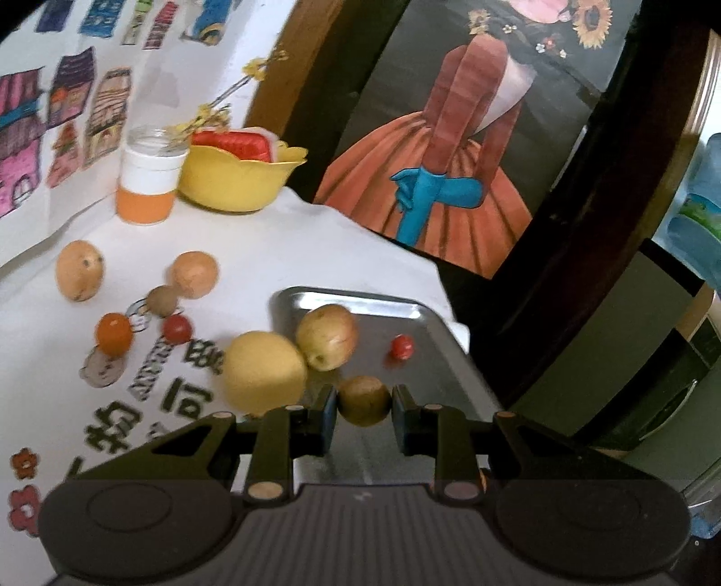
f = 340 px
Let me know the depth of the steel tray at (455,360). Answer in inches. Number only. 14.2
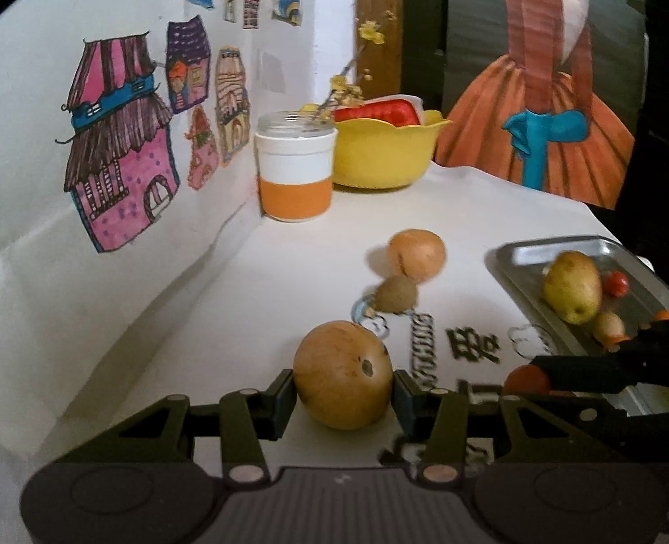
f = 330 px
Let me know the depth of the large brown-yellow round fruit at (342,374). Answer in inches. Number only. 5.2
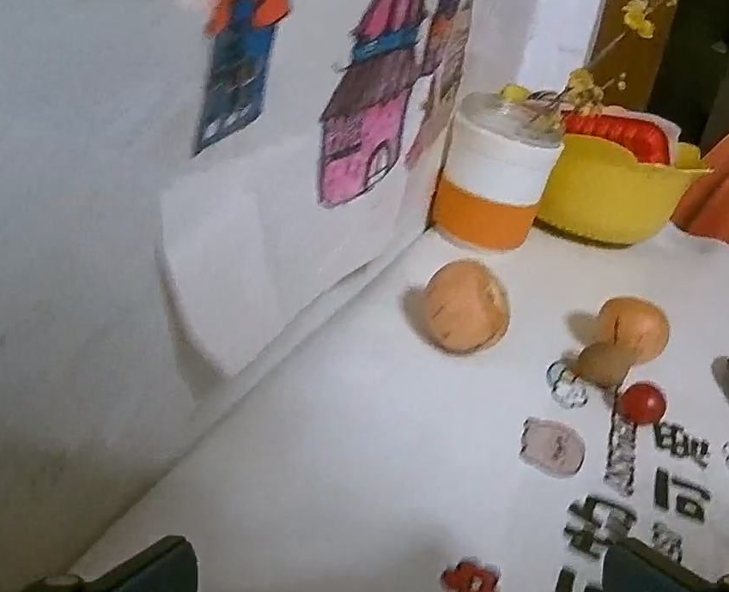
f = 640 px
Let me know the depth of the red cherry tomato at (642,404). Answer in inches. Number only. 12.3
